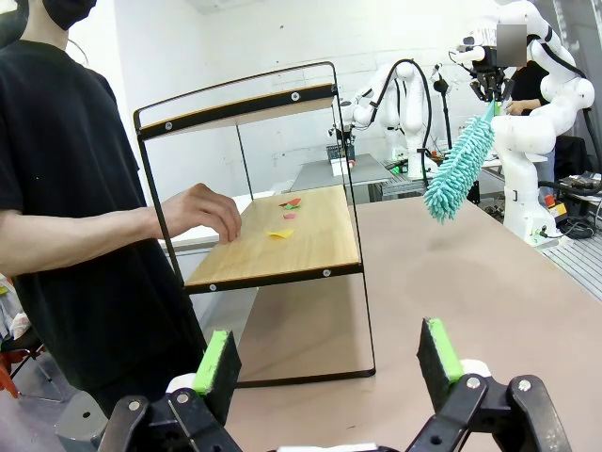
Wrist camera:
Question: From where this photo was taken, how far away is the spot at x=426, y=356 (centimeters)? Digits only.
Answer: 12.3

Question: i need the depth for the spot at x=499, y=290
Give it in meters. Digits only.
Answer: 0.508

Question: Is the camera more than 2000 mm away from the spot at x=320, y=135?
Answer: yes

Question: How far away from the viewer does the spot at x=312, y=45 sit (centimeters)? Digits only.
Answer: 305.7

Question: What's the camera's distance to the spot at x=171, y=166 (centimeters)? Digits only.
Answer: 209.1

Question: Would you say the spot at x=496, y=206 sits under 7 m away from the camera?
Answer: yes

